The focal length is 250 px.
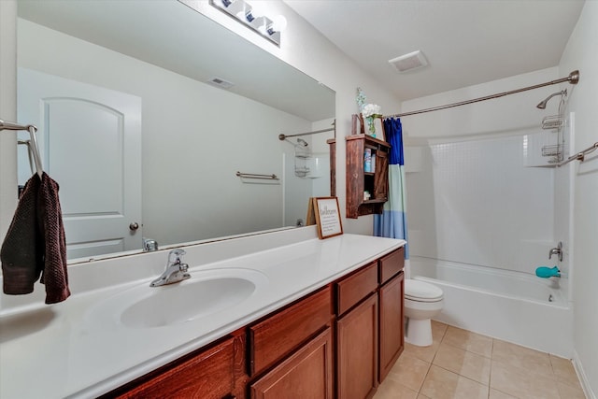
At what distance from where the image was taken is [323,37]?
6.21ft

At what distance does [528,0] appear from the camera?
1.51 metres

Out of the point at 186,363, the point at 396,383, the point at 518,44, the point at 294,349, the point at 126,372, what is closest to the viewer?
the point at 126,372

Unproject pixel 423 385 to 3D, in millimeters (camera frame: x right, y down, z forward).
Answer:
(768, 1144, 1559)

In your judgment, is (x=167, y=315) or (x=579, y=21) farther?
(x=579, y=21)

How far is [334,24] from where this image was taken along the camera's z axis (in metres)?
1.76

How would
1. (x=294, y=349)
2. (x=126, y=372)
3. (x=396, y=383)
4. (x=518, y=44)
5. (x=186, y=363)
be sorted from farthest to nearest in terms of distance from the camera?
(x=518, y=44) > (x=396, y=383) > (x=294, y=349) > (x=186, y=363) > (x=126, y=372)

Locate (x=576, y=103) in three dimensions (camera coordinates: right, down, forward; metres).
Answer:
(1.94, -0.67, 1.77)

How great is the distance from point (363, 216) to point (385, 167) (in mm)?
500

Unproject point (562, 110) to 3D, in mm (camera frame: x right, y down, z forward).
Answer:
(2231, -750, 2141)

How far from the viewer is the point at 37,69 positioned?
2.56 ft

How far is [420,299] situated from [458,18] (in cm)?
196

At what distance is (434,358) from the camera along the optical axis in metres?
1.81

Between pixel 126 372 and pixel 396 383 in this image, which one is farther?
pixel 396 383

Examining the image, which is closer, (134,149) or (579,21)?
(134,149)

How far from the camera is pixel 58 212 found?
2.19 feet

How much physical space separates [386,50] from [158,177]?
198 centimetres

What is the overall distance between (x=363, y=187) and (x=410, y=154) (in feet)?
4.71

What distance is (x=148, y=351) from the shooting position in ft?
1.71

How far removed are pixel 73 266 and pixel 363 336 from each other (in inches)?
48.2

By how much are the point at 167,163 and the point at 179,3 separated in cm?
69

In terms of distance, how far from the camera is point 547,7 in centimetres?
157

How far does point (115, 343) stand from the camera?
0.56 meters
